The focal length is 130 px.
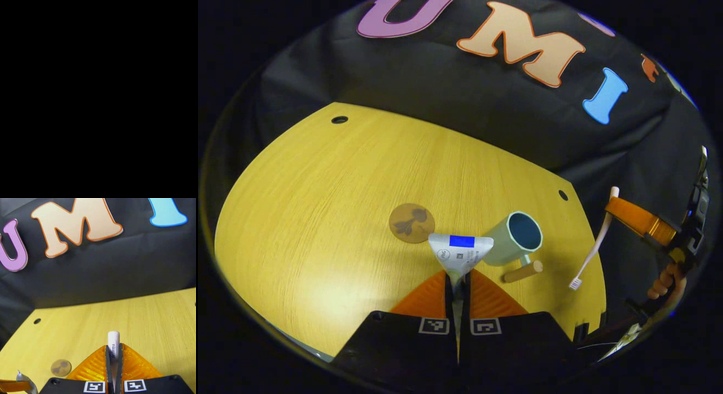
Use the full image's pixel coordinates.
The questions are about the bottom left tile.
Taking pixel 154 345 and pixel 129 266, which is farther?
pixel 129 266

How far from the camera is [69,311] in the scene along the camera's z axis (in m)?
0.682

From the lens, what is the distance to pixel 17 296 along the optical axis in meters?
0.708

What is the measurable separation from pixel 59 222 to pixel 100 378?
614 millimetres

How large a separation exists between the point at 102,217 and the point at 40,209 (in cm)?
32.1

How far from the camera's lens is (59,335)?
51.9 cm

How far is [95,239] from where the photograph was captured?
1.610 ft

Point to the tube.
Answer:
(33,390)

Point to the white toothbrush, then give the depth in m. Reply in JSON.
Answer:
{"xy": [113, 341], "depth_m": 0.135}

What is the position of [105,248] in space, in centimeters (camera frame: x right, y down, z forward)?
(2.7, -23.1, 50.3)

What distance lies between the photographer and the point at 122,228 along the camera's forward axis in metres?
0.443

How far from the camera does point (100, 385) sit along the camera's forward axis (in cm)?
6.3

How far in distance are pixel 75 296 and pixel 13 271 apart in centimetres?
40.4

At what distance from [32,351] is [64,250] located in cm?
54.2

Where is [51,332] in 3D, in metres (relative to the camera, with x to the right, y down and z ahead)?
(-0.230, 0.199, 0.555)

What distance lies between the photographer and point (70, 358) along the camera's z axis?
0.391 meters

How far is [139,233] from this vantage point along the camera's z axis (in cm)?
43.9

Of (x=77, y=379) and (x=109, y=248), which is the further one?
(x=109, y=248)

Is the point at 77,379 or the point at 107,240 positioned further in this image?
the point at 107,240

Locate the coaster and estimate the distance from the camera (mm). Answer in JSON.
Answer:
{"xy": [61, 367], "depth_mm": 360}
